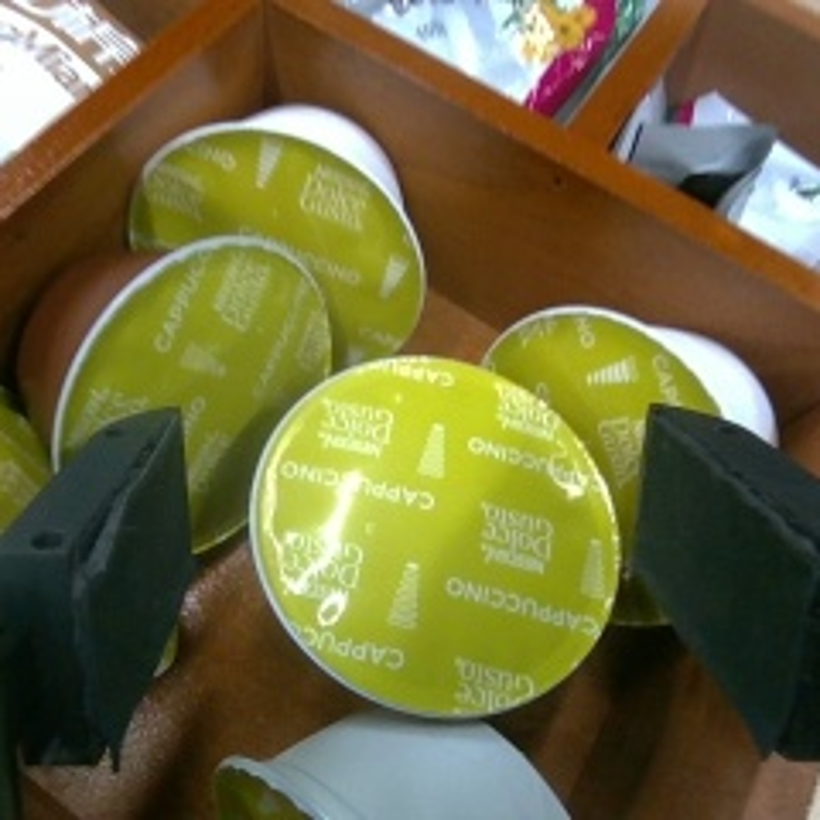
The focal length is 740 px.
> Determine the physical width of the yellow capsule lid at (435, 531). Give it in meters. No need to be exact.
Approx. 0.05 m.
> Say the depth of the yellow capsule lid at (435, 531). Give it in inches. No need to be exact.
Approx. 4 in.
